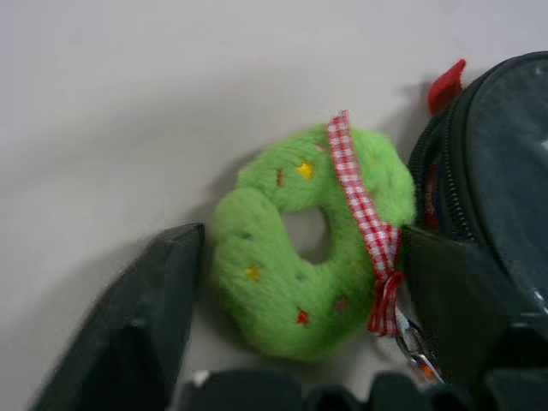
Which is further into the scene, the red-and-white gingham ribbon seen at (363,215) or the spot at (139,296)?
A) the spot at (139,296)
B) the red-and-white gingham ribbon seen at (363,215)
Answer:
B
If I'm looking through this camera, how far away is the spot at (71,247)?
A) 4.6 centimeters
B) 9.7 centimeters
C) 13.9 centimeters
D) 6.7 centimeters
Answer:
B
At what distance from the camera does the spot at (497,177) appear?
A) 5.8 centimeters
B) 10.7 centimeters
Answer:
B
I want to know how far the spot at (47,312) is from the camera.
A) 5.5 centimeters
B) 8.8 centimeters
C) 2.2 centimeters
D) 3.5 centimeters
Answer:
B
